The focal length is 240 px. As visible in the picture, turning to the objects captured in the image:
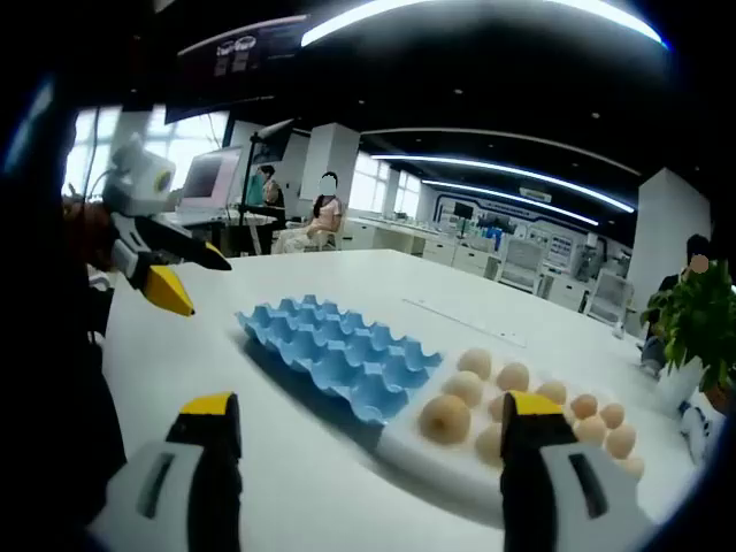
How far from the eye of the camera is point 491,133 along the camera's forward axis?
297.5cm

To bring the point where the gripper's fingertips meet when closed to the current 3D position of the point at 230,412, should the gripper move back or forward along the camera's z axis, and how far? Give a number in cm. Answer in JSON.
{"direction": "back", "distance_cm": 5.2}

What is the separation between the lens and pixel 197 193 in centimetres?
65.3

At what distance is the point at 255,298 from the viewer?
410 mm

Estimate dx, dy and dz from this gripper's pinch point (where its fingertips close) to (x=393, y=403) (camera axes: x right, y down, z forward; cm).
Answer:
(1.0, 5.3, 7.4)

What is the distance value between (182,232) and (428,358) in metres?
0.349

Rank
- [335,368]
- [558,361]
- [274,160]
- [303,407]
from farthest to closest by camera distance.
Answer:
[274,160] > [558,361] > [335,368] > [303,407]

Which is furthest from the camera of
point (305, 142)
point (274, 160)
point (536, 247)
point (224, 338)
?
point (305, 142)

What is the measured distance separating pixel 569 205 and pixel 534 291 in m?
4.652

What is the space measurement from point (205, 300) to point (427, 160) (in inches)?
224.93

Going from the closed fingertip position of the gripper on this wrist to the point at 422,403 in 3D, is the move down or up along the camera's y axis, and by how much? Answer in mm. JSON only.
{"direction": "down", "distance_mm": 48}

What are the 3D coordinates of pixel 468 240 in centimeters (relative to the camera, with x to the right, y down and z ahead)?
(116.1, -52.3, 268.0)

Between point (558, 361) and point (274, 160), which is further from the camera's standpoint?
point (274, 160)

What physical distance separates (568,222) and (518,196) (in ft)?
5.417

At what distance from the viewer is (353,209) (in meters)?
5.451

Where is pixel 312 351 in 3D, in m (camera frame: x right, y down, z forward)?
(-0.066, 0.075, 0.259)

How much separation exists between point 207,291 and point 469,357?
457 mm

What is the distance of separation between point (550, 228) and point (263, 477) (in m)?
7.153

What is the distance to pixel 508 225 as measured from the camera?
184.77 inches

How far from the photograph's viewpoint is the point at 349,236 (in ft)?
11.737

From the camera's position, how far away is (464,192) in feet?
19.462

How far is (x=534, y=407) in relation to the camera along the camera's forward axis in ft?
0.243

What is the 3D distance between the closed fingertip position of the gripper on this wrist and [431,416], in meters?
0.064

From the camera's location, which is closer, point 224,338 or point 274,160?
point 224,338

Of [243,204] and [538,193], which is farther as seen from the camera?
[538,193]

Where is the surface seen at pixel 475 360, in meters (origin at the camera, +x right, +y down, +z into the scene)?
(0.118, 0.085, 0.245)

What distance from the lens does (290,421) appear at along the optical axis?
0.592 feet
